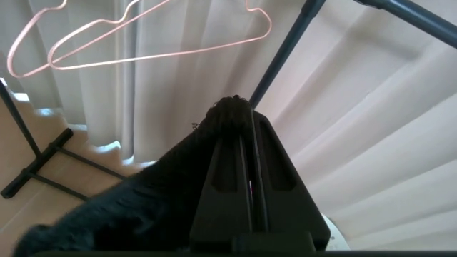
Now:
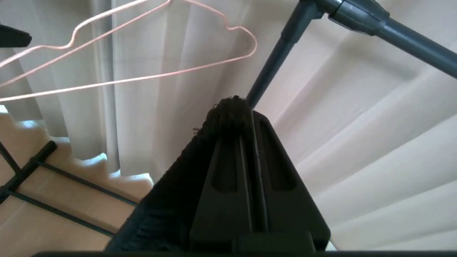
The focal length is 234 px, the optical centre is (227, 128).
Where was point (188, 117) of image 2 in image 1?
[203, 103]
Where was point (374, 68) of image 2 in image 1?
[380, 51]
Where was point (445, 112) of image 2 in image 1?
[445, 91]
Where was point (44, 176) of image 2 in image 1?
[62, 161]
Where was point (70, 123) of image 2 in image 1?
[88, 110]
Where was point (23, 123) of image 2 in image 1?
[41, 111]
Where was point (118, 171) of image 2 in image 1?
[131, 158]
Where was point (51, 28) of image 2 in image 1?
[79, 16]
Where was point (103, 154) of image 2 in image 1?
[117, 142]
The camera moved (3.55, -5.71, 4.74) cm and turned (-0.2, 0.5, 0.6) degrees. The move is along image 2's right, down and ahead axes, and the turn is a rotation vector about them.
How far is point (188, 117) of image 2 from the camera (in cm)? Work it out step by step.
Same point in image 1: (203, 103)
Lens distortion: small
Corrected for the turn = (203, 103) rotated by (0.2, -0.5, -0.6) degrees = (201, 102)
Disparity in y = 102 - 117 = -15 px
Pixels from centre = 102 - 128 = -26 px
Depth = (focal length * move down - pixels from centre * move ahead) / disparity = (234 * (-5.71) - (-26) * 4.74) / (-15) = (-1336.14 - (-123.24)) / (-15) = -1212.9 / (-15) = 80.9 cm
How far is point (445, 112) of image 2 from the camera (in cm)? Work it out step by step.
Same point in image 1: (445, 91)
Lens distortion: small
Corrected for the turn = (445, 91) rotated by (0.2, -0.5, -0.6) degrees = (441, 88)
Disparity in y = 88 - 112 = -24 px
Pixels from centre = 88 - 128 = -40 px
Depth = (focal length * move down - pixels from centre * move ahead) / disparity = (234 * (-5.71) - (-40) * 4.74) / (-24) = (-1336.14 - (-189.6)) / (-24) = -1146.54 / (-24) = 47.8 cm
